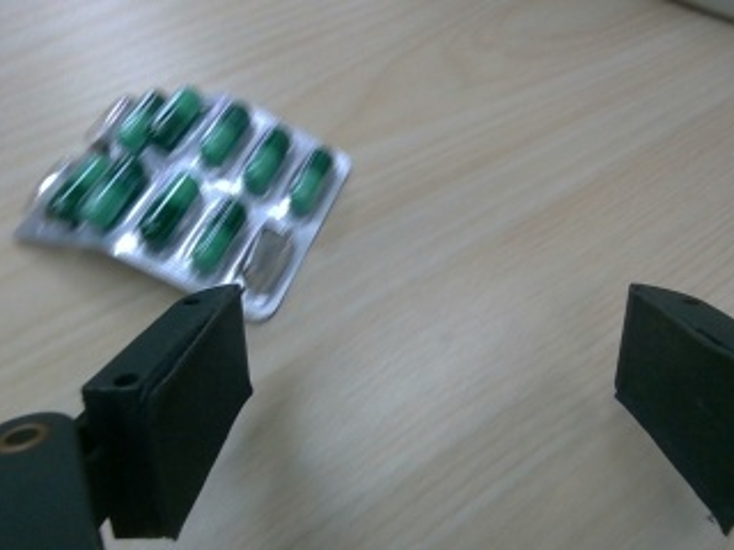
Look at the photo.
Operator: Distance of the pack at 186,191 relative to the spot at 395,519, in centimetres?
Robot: Approximately 9.0 centimetres.
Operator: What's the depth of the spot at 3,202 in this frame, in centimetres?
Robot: I'd estimate 15.1 centimetres.
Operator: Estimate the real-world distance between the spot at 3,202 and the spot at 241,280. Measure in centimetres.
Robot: Straight line: 8.3 centimetres.
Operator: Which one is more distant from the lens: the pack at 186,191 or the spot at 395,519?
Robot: The pack at 186,191 is the farther one.
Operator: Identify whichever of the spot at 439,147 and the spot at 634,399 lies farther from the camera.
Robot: The farther one is the spot at 439,147.
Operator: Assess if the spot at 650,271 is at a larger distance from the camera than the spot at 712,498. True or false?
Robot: True
